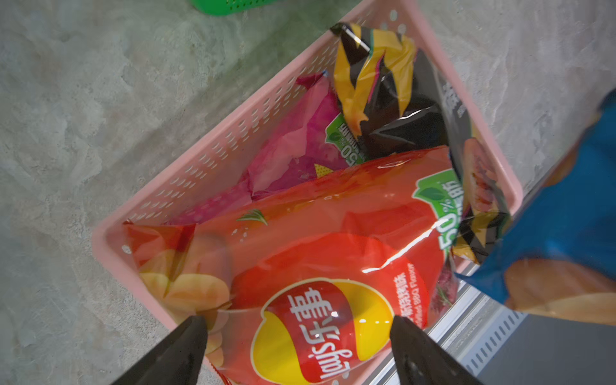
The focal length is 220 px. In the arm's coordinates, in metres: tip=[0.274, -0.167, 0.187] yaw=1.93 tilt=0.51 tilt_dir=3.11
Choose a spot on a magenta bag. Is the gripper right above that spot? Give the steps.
Magenta bag: pixel (293, 149)
Spot straight below the gripper: (299, 320)
Offset right in the picture ≈ 0.012 m (as if seen from straight overhead; perspective puts the point's pixel left of the landing spot)
Offset up in the picture ≈ 0.089 m
Picture right, in the arm's axes = (cos(yaw), sin(yaw)) = (cos(1.93), sin(1.93)) = (-0.352, 0.936)
Picture up, in the arm's axes = (-sin(yaw), cos(yaw)) = (-0.936, -0.352)
Move = offset right * picture right + offset up * picture up = 0.012 * (-0.352, 0.936) + 0.089 * (-0.936, -0.352) = (-0.088, -0.020) m
New position = tip + move = (0.274, -0.167) + (-0.088, -0.020) = (0.186, -0.187) m
Distance to move = sqrt((-0.088)^2 + (-0.020)^2) = 0.090 m
Lined up (within 0.02 m)? 0.090 >= 0.02, so no
